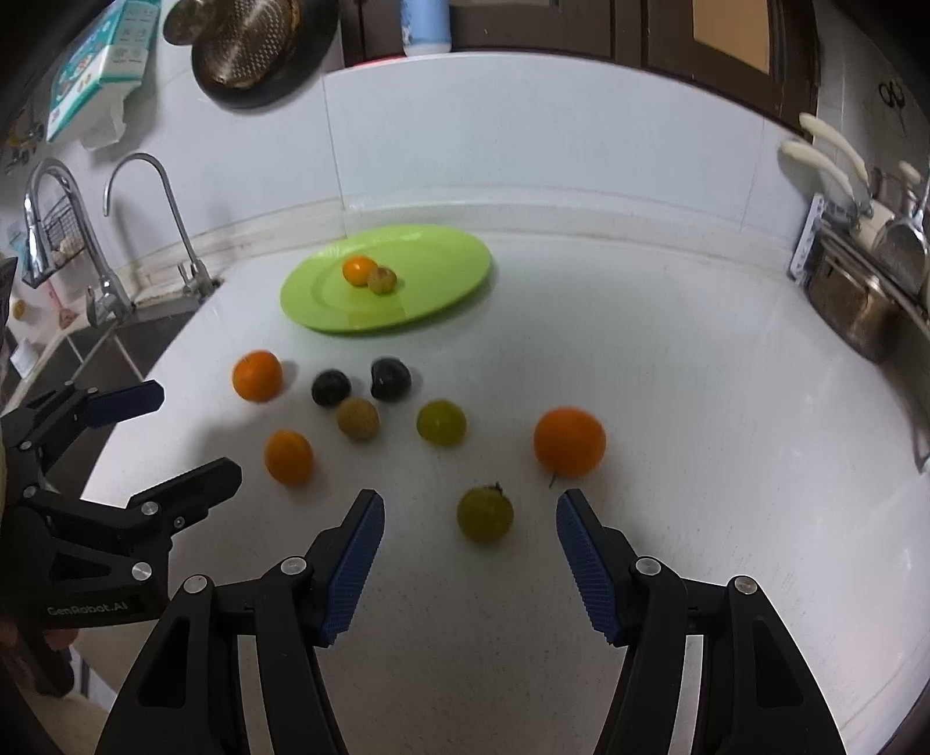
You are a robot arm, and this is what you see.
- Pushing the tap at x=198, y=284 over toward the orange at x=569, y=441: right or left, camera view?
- Right.
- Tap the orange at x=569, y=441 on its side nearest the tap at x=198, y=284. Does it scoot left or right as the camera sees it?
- Right.
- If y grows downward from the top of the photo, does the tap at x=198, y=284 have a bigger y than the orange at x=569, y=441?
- No.
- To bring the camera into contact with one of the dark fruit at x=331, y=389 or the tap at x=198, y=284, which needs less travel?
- The dark fruit.
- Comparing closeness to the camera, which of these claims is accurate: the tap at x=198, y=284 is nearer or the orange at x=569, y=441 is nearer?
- The orange is nearer.
